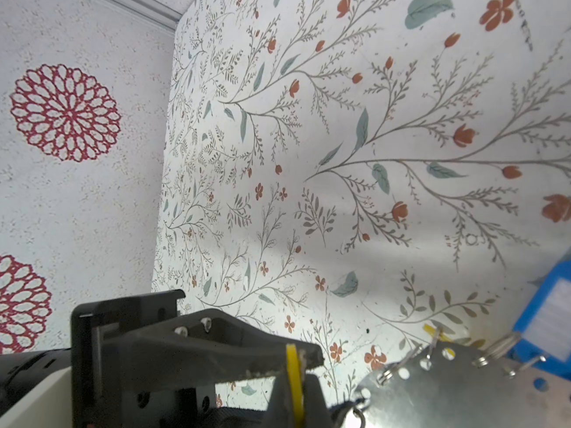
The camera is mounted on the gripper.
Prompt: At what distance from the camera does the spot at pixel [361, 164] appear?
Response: 0.215 meters.

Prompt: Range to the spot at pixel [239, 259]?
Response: 0.349 meters.

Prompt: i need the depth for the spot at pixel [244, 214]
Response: 0.348 meters.

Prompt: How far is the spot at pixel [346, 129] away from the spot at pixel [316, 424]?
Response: 0.199 meters.

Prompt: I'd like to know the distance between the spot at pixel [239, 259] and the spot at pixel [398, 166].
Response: 0.219 meters.

